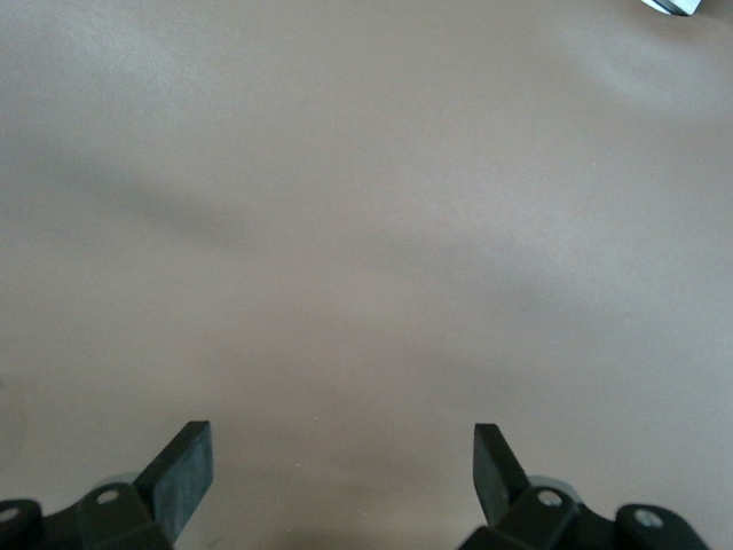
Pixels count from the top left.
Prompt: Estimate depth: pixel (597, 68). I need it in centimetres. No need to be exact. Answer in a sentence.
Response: The camera sees pixel (597, 68) at a depth of 38 centimetres.

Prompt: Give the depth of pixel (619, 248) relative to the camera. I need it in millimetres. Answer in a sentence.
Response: Measured from the camera, pixel (619, 248) is 430 millimetres away.

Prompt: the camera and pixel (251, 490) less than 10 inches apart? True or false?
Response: false

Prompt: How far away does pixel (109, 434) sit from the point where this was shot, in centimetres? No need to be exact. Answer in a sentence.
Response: From the lens, pixel (109, 434) is about 41 centimetres away.

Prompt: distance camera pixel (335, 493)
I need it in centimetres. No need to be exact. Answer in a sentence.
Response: Pixel (335, 493) lies at roughly 46 centimetres from the camera.

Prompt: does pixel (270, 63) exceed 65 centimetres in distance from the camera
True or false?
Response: false

